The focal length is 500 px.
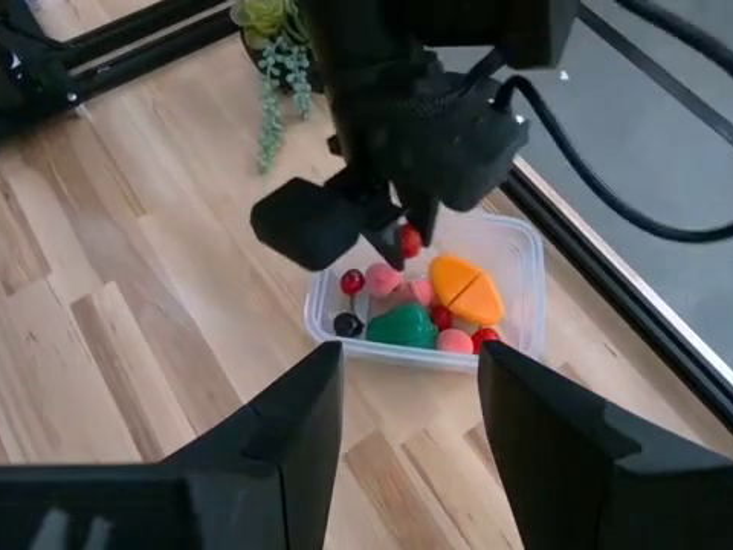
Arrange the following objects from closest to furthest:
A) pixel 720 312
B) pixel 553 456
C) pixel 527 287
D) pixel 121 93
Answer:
1. pixel 553 456
2. pixel 527 287
3. pixel 121 93
4. pixel 720 312

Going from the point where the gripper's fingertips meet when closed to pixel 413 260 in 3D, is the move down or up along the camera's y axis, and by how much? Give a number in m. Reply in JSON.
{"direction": "up", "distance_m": 0.033}

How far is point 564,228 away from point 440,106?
0.28 metres

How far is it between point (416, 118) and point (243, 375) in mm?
272

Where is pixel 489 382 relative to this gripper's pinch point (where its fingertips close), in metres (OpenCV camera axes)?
(0.013, 0.002, -0.013)

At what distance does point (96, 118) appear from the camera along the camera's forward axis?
542 millimetres

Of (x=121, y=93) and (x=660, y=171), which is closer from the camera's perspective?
(x=121, y=93)

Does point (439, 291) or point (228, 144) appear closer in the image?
point (439, 291)

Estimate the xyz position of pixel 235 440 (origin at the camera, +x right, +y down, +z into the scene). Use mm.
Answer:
(-17, 21, 64)

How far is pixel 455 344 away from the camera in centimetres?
40.6

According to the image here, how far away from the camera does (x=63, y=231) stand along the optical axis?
1.583 ft

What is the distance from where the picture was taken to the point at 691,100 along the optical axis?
1715 mm

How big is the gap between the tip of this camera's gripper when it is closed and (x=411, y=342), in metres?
0.29

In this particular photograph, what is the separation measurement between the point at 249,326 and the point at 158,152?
225mm

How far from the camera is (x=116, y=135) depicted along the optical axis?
0.53 metres

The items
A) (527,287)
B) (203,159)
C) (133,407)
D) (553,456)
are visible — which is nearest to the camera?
(553,456)

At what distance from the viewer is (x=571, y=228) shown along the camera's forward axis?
47.0cm

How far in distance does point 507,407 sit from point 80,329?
452 millimetres

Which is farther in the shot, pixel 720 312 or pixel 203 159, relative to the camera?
pixel 720 312

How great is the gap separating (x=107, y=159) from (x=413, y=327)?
1.210 feet

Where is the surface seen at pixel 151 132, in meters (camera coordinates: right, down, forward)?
(-0.231, -0.154, 0.535)

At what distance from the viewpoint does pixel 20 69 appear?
0.51 metres

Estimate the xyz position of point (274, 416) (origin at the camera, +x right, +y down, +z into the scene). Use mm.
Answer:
(-13, 20, 71)

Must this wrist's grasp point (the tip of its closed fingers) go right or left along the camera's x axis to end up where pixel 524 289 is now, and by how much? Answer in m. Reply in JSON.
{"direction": "right", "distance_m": 0.111}

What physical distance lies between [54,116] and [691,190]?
171.1cm

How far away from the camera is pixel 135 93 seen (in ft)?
1.83

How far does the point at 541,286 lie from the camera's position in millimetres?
370
